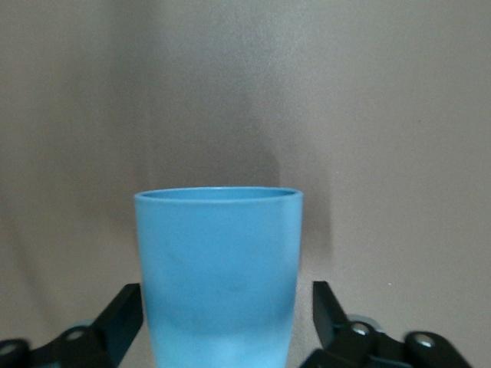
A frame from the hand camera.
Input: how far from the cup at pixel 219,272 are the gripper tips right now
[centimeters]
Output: That's about 5.1 centimeters.
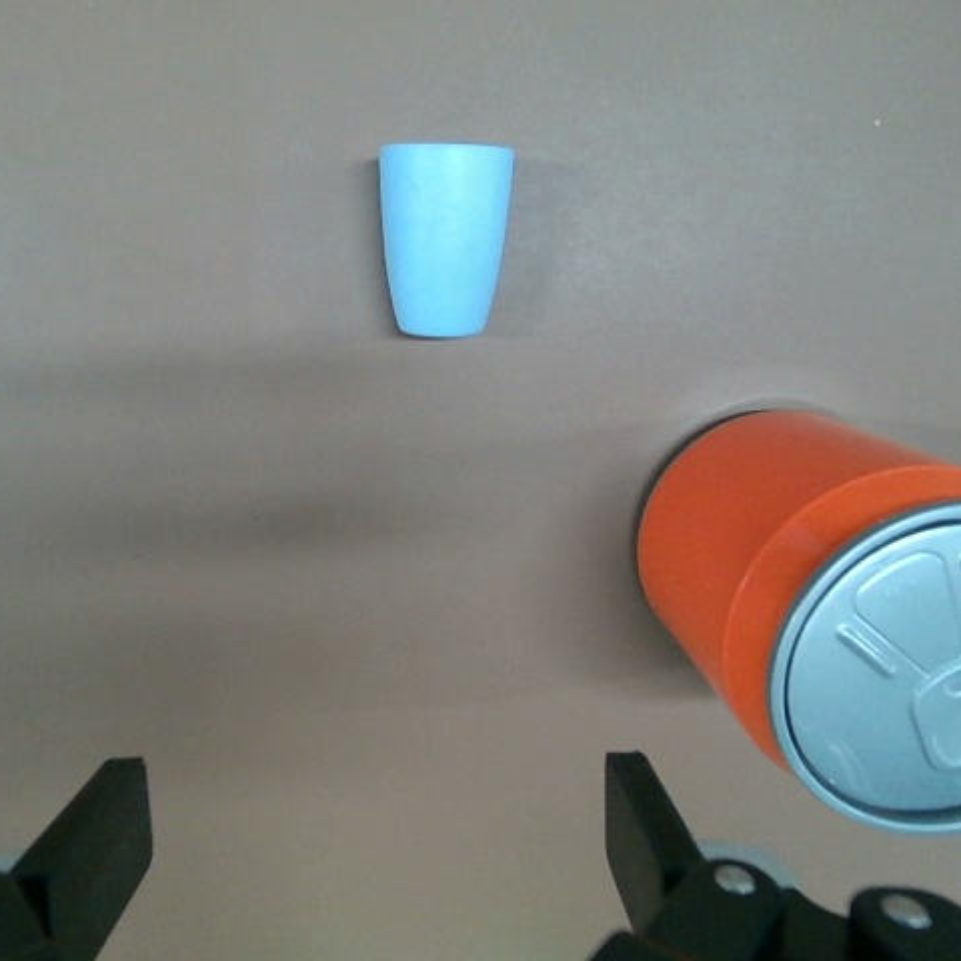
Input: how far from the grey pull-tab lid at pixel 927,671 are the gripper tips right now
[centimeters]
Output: That's about 29.9 centimeters.
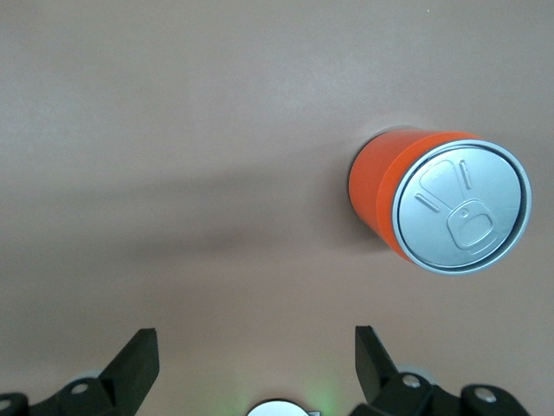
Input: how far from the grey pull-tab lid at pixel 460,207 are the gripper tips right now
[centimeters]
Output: That's about 32.3 centimeters.
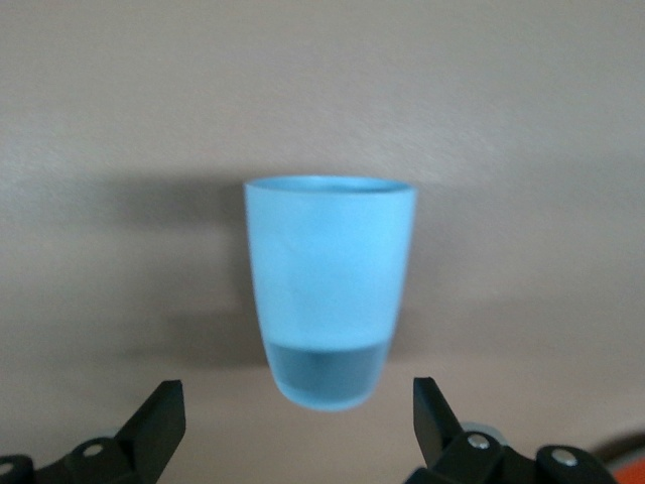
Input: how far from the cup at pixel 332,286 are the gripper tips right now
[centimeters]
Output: That's about 4.5 centimeters.
